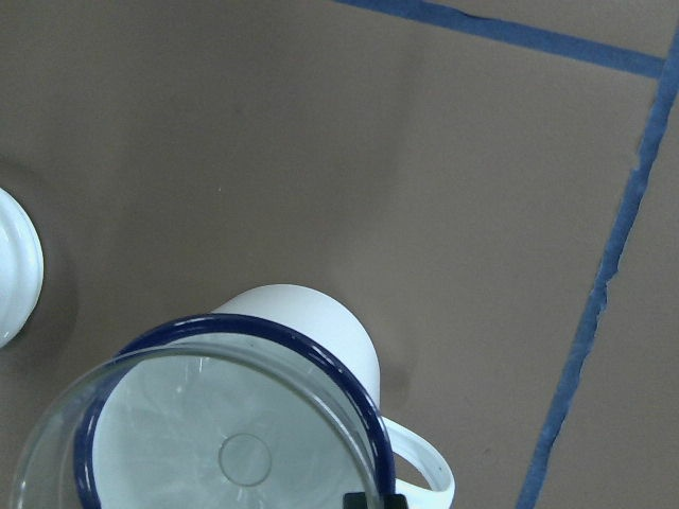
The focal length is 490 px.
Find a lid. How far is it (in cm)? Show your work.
Location: (237, 413)
Opposite edges: (87, 411), (378, 411)
Apparent size = 378 - 87 = 291 px
True size ≈ 10.6 cm
Distance from the camera = focal length · true size / apparent size = 490 · 10.6 / 291 = 17.8 cm
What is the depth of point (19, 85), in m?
0.258
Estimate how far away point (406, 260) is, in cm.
25.0
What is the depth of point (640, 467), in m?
0.252
